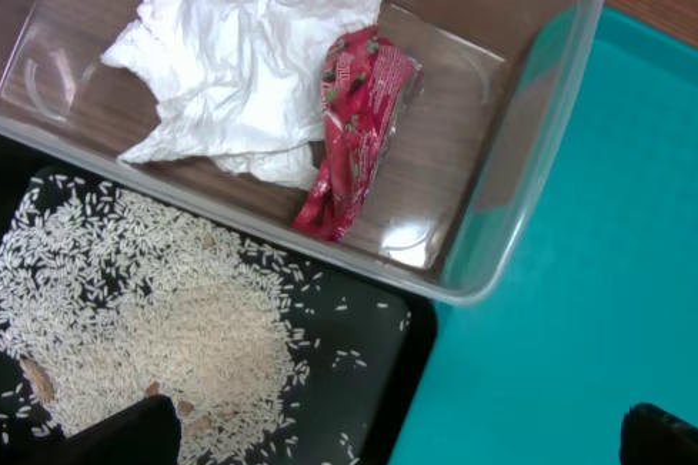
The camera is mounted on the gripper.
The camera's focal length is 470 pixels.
Q: What's the straight-line gap from fingertip to the teal tray near (673, 304)? (Unit: centimetres)
A: Approximately 30.0 centimetres
Q: Compute the distance along the gripper's forward axis from the finger tips to the adjoining black tray near (354, 400). (Unit: centimetres)
A: Approximately 15.7 centimetres
Q: What lateral offset do the fingertips have to make up to be aligned with the adjoining black tray near (354, 400)? (Unit: centimetres)
A: Left by 3.1 centimetres
